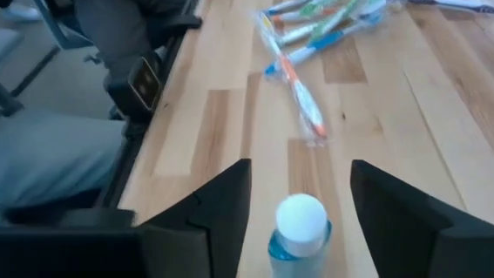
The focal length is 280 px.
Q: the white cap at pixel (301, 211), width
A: 0.8 in
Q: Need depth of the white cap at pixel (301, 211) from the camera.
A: 5.0 in
